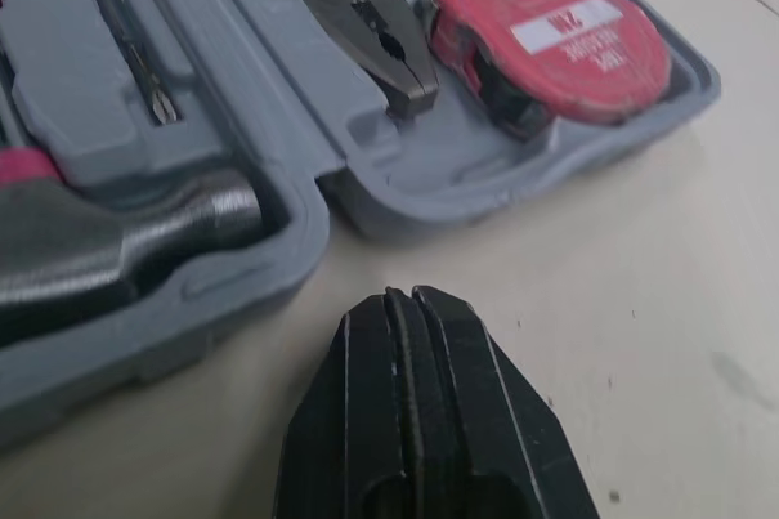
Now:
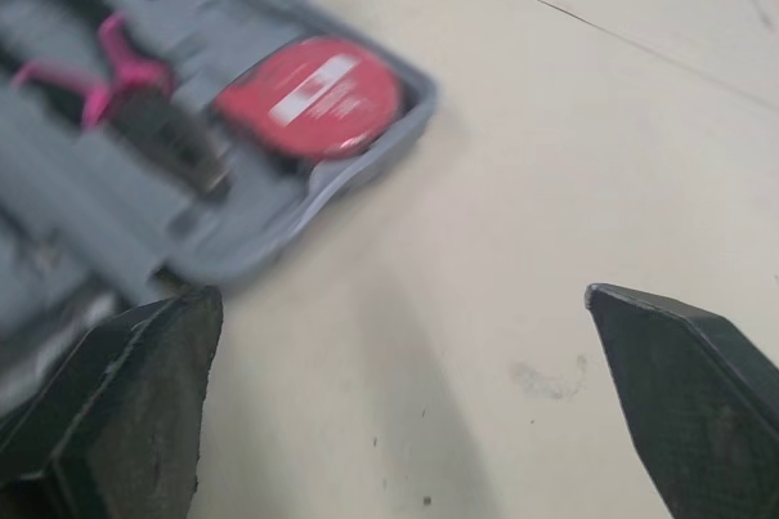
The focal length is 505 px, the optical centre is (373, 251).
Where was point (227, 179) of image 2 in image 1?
[435, 94]
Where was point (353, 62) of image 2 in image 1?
[618, 11]
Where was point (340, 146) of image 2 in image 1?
[597, 104]
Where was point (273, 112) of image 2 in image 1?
[516, 32]
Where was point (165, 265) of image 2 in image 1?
[338, 174]
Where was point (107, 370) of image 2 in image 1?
on the gripper
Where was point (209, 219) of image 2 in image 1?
[396, 137]
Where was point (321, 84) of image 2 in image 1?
[579, 22]
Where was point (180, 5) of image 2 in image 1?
out of view
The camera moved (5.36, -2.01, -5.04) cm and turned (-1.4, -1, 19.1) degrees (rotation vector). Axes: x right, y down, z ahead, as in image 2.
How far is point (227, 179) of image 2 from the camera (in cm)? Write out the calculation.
Same point in image 1: (435, 94)
Lens distortion: small
Corrected for the turn = (435, 94) rotated by (1.4, 1, -19.1) degrees = (387, 67)
Disparity in x = 387 - 227 = 160 px
Pixels from centre = 387 - 373 = 14 px
Depth = (focal length * move right - pixels from centre * move ahead) / disparity = (505 * 5.36 - 14 * (-5.04)) / 160 = (2706.8 - (-70.56)) / 160 = 2777.36 / 160 = 17.4 cm
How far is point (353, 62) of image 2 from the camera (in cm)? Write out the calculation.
Same point in image 1: (618, 11)
Lens distortion: small
Corrected for the turn = (618, 11) rotated by (1.4, 1, -19.1) degrees = (536, -76)
Disparity in x = 536 - 353 = 183 px
Pixels from centre = 536 - 373 = 163 px
Depth = (focal length * move right - pixels from centre * move ahead) / disparity = (505 * 5.36 - 163 * (-5.04)) / 183 = (2706.8 - (-821.52)) / 183 = 3528.32 / 183 = 19.3 cm
